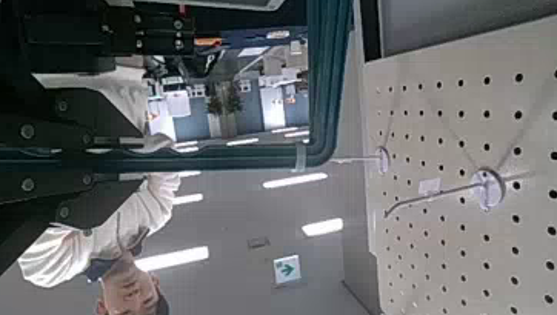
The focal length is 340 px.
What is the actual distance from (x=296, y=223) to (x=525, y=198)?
323.7cm

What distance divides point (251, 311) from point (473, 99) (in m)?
2.71

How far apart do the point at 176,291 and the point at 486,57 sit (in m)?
3.12

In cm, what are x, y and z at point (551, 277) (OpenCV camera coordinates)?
(20.9, 9.2, 25.2)

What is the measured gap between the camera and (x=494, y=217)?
0.29m

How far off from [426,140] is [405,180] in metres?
0.07

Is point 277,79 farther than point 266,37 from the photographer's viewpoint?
Yes

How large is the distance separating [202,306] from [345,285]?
3.940ft

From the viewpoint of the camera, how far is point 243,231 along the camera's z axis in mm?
3446

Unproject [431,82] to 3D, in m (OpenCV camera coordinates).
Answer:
(0.159, -0.078, 0.347)

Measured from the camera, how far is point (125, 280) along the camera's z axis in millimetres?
1024

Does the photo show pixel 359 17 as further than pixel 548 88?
Yes

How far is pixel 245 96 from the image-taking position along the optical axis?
6.64m

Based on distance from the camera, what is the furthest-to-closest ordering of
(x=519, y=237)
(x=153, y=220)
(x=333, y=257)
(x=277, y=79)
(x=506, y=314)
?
1. (x=277, y=79)
2. (x=333, y=257)
3. (x=153, y=220)
4. (x=506, y=314)
5. (x=519, y=237)

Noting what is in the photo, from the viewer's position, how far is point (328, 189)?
377.1 centimetres

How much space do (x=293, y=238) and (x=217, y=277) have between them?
0.79m

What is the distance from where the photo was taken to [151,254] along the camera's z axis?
336.9cm

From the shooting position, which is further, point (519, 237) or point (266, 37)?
point (266, 37)

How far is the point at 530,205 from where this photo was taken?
26.0 cm

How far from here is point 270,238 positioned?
3.29m

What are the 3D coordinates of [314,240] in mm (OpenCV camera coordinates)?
(348, 800, 3191)

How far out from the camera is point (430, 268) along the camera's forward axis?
15.66 inches

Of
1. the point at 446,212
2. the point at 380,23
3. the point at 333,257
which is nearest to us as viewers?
the point at 446,212
